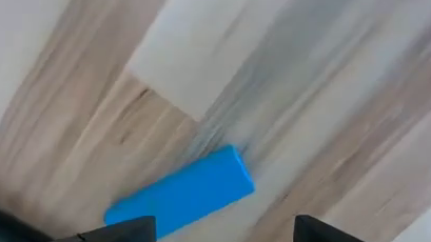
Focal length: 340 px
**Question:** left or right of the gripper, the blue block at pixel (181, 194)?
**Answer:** left

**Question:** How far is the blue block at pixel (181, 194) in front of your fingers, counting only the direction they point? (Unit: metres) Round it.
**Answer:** around 0.06 m

